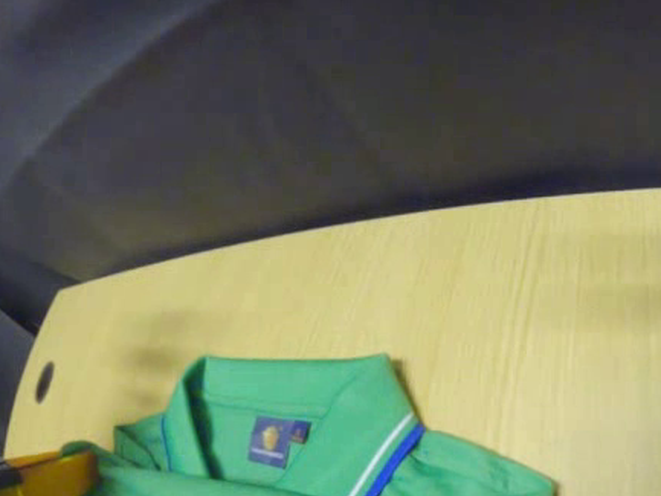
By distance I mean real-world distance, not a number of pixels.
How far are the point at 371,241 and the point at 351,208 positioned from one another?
3.1 centimetres

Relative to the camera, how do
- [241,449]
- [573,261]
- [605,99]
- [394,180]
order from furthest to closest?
[394,180] > [241,449] > [573,261] > [605,99]

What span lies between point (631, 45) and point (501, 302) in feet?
0.47

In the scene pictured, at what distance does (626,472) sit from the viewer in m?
0.13

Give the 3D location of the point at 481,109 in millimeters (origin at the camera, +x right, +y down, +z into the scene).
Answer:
(65, -76, 220)

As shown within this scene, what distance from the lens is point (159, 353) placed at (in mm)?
357

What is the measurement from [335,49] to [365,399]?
0.589 feet

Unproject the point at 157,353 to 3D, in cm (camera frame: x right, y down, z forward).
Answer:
(-14.1, 7.8, 35.9)

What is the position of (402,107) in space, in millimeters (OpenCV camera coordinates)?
(29, -78, 237)

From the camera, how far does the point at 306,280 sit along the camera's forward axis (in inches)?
12.21

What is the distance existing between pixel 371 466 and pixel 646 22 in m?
0.23

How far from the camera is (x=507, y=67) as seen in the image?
196 mm

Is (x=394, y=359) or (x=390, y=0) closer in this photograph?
(x=390, y=0)

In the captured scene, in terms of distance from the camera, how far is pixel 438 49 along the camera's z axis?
201mm

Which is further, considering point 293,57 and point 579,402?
point 293,57

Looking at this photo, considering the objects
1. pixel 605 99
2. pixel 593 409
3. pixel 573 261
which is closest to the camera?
pixel 593 409

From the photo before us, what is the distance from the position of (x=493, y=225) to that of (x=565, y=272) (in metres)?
0.06

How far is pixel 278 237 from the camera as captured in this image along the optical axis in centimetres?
36.5

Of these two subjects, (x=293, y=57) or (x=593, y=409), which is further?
(x=293, y=57)

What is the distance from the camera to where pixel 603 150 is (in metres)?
0.21

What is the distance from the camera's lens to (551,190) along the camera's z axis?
24.8 cm

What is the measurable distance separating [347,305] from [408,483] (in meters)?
0.12

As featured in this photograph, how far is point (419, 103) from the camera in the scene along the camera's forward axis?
0.23 meters
